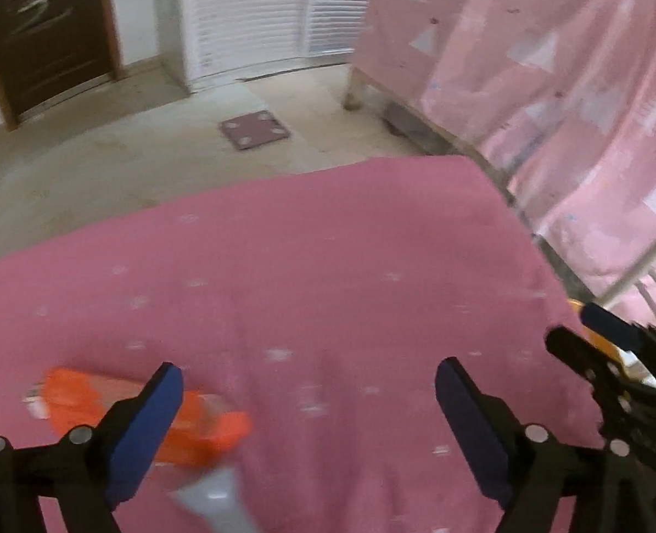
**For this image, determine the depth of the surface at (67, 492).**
0.042 m.

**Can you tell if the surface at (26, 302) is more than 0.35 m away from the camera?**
No.

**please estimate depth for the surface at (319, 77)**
1.870 m.

